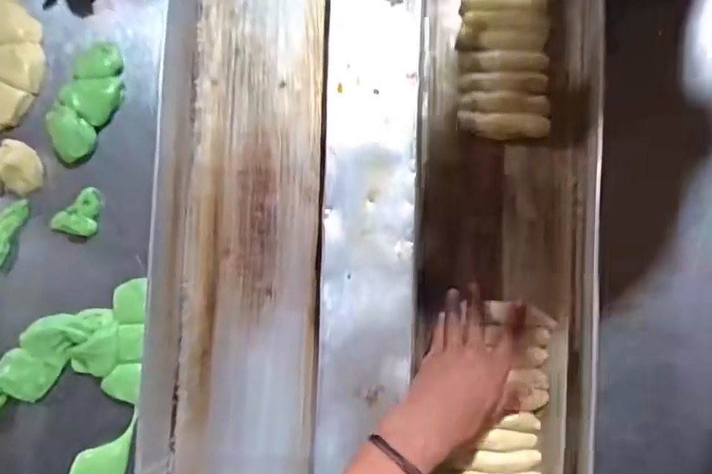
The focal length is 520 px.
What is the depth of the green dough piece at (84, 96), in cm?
59.3
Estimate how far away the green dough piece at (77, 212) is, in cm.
59.5
